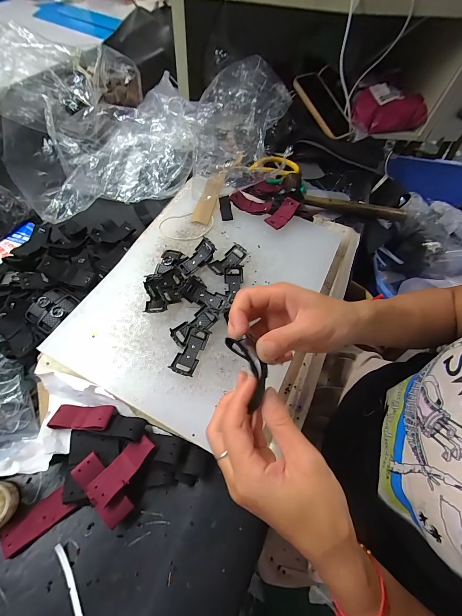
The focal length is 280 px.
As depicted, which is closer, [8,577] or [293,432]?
[293,432]

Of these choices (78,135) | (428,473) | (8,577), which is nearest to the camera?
(428,473)

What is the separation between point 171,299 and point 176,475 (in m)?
0.194

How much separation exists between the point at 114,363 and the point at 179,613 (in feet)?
0.754

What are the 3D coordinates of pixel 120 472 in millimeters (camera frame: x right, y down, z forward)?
(-108, 161, 271)

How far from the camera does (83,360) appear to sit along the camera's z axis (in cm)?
30.4

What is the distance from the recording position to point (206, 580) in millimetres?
254

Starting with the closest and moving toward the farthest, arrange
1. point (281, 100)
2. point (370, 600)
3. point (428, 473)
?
1. point (370, 600)
2. point (428, 473)
3. point (281, 100)

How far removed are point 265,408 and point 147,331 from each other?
18.1 centimetres

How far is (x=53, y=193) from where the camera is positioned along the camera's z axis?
1.578 feet

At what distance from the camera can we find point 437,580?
0.249m

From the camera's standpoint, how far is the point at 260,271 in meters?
0.386

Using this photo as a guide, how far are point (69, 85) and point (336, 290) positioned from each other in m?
0.596

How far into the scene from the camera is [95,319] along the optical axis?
1.077ft

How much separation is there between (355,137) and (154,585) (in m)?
0.819

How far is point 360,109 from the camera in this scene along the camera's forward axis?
2.050 feet

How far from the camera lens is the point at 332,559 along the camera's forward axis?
16.9 centimetres

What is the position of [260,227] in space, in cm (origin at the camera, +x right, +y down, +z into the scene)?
(4.5, -12.4, 42.4)

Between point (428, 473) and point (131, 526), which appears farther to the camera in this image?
point (131, 526)

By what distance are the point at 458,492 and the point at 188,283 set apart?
0.305 metres

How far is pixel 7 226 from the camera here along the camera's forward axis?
0.400 metres

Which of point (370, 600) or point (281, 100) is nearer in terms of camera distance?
point (370, 600)

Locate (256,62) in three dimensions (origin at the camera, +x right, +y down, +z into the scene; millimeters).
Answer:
(45, -429, 483)
